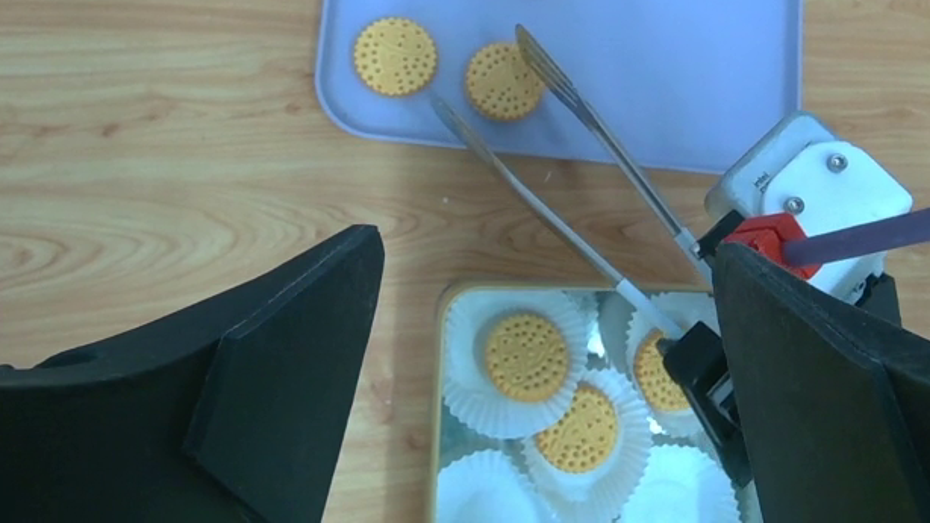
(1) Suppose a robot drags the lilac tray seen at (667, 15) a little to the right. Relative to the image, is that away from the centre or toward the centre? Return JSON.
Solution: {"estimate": "away from the centre"}
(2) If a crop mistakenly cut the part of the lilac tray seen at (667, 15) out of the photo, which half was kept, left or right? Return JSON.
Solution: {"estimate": "left"}
